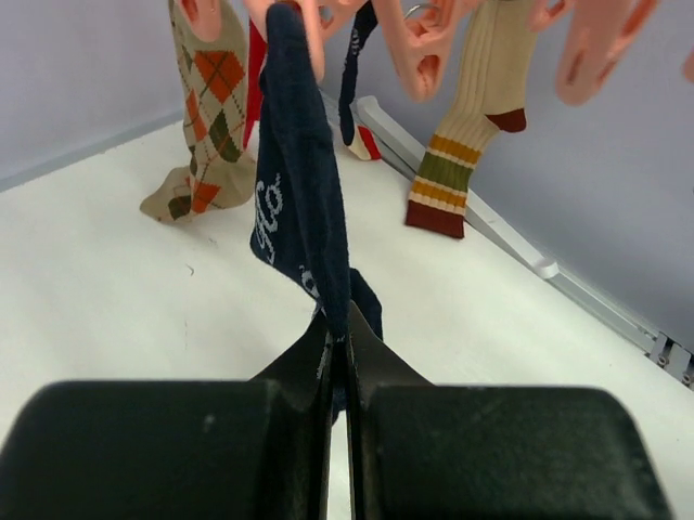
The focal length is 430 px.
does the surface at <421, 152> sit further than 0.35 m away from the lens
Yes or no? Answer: Yes
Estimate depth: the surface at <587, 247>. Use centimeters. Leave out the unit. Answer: 54.7
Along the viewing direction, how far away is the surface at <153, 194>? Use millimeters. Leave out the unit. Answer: 464
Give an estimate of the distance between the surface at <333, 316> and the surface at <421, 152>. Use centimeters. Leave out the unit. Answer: 52.5
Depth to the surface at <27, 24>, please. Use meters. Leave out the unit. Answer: 0.392
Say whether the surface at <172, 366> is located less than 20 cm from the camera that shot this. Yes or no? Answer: No
